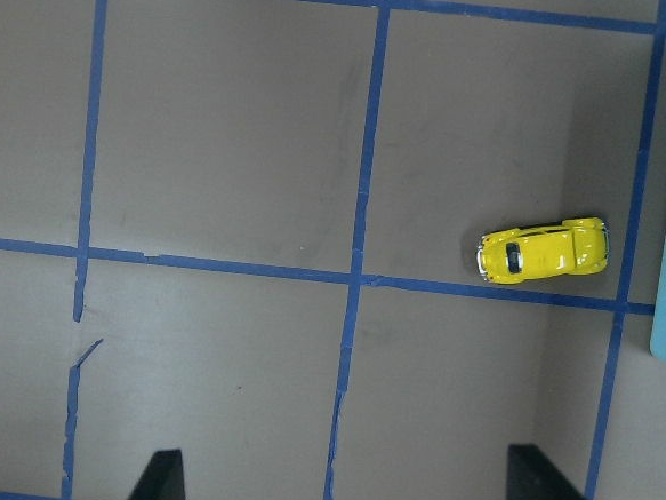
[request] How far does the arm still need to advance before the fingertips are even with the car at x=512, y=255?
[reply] about 28.8 centimeters
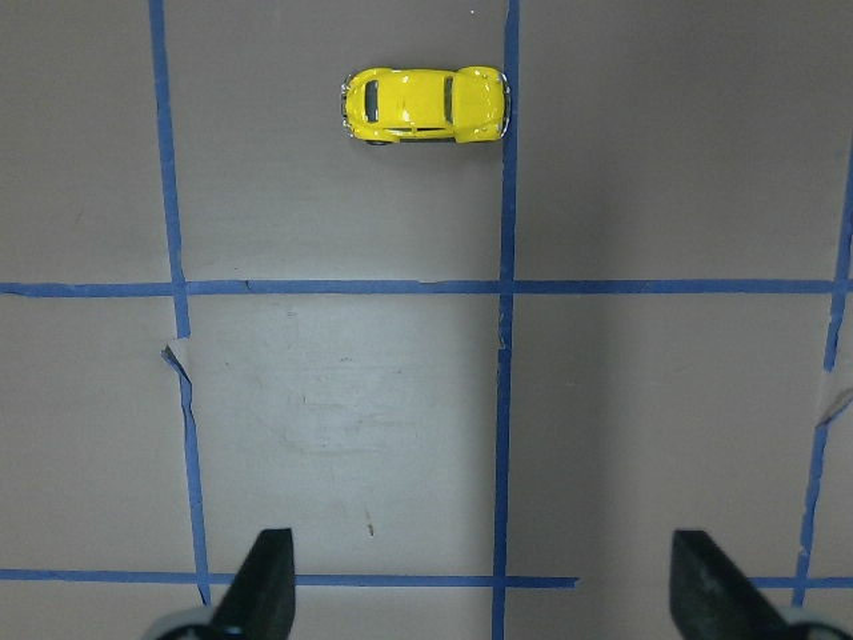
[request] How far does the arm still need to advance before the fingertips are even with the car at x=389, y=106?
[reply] about 26.2 centimeters
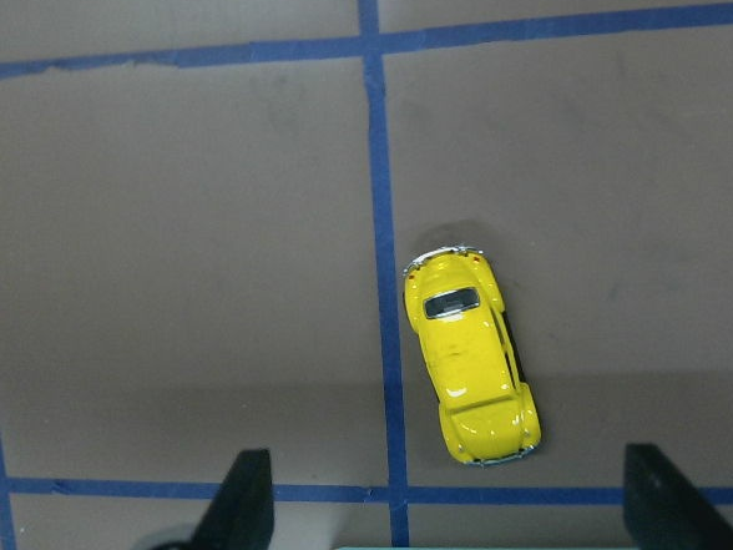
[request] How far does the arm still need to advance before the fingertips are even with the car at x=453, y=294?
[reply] about 11.6 centimeters
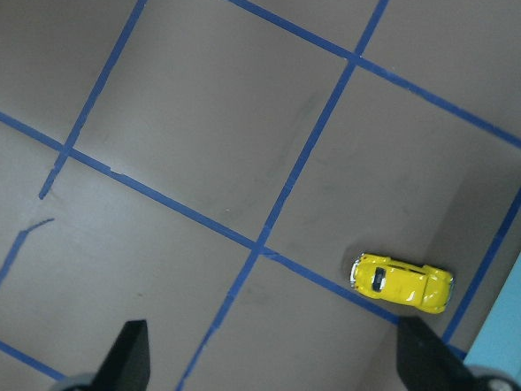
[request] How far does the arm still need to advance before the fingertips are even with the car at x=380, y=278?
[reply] about 27.3 centimeters
